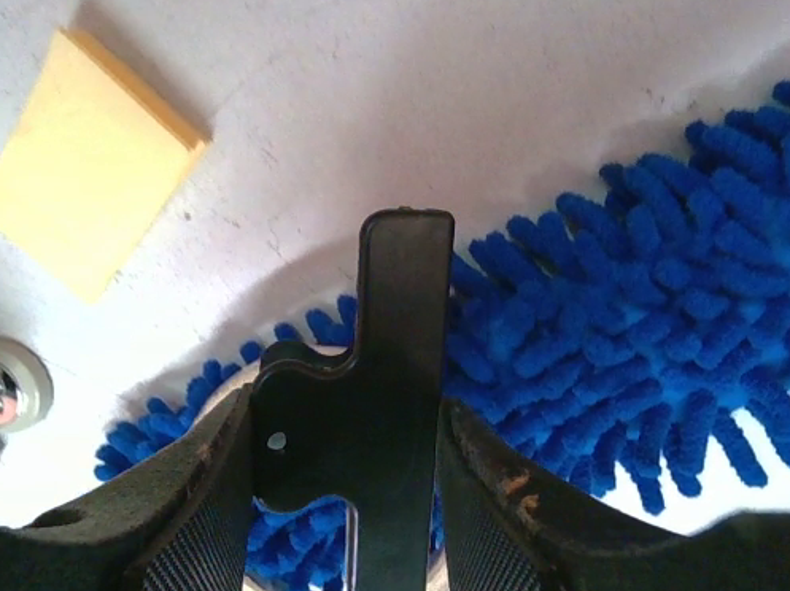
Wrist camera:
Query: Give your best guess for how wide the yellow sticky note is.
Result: 51 millimetres.
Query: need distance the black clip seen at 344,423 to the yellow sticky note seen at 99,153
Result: 125 millimetres.
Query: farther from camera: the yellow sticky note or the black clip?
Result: The yellow sticky note.
